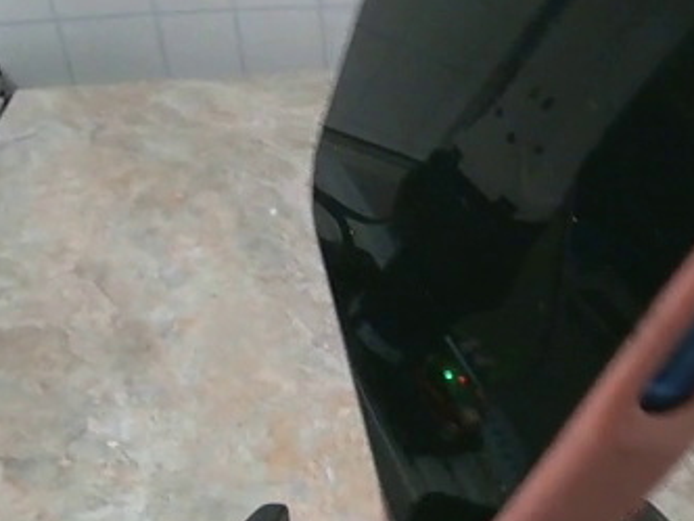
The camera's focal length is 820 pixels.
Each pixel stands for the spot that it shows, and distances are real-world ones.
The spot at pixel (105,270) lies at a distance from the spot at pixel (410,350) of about 42.5 centimetres.
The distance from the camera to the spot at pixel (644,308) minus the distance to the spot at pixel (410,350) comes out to -3.3 centimetres.
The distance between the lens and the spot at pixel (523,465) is 6.4 centimetres.
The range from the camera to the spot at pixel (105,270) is 48.5 centimetres.
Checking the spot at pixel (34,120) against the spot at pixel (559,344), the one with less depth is the spot at pixel (559,344).
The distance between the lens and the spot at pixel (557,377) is 6.1 centimetres.
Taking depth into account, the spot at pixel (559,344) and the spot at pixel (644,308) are 1.0 centimetres apart.
